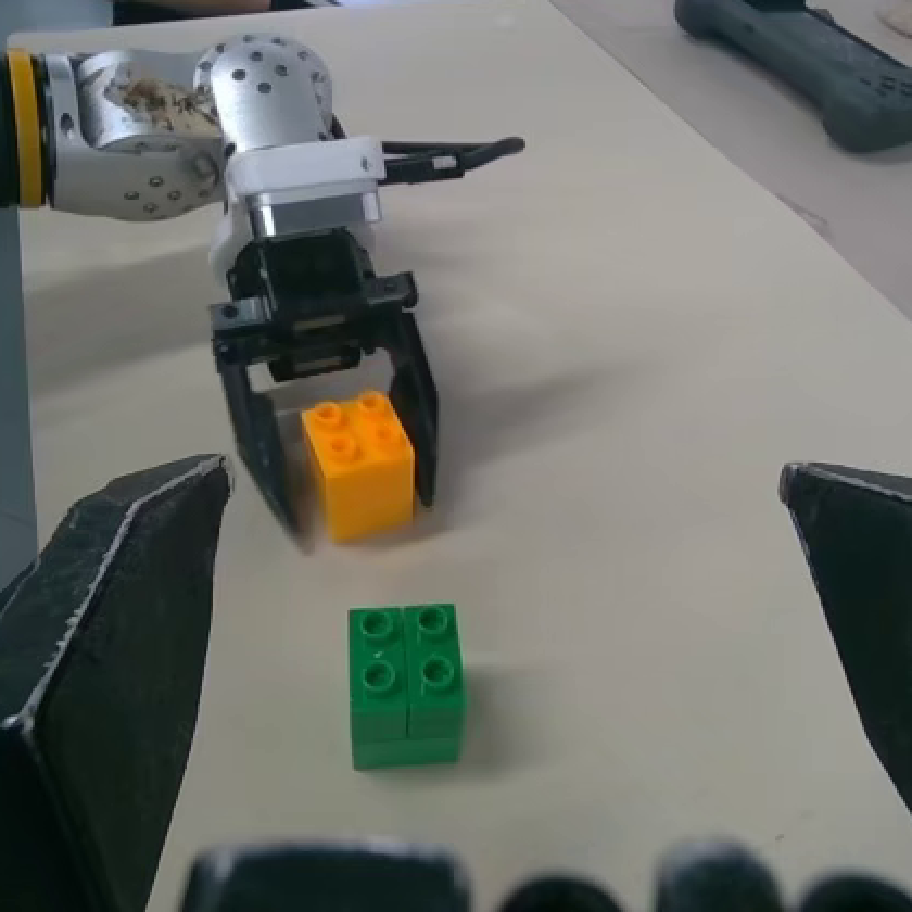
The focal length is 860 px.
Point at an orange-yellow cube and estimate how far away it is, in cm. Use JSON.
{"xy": [359, 446], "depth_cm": 28.6}
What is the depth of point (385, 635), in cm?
23.5
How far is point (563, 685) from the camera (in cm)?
26.3
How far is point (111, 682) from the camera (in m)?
0.066
